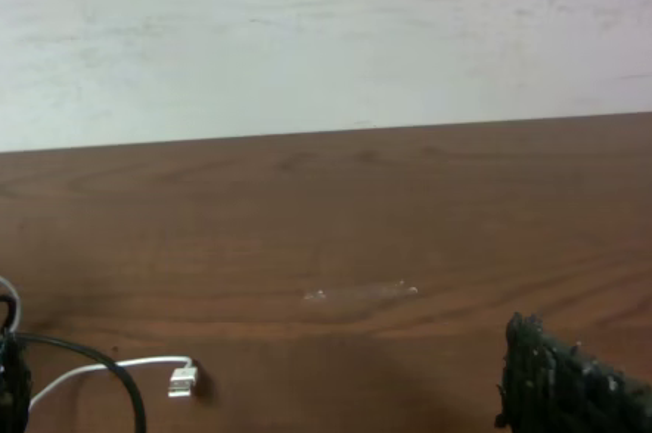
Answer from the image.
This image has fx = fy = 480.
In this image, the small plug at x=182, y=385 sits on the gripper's left.
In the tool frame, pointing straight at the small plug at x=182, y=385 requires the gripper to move down.
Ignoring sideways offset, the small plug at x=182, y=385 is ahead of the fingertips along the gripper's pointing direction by 6.0 inches.
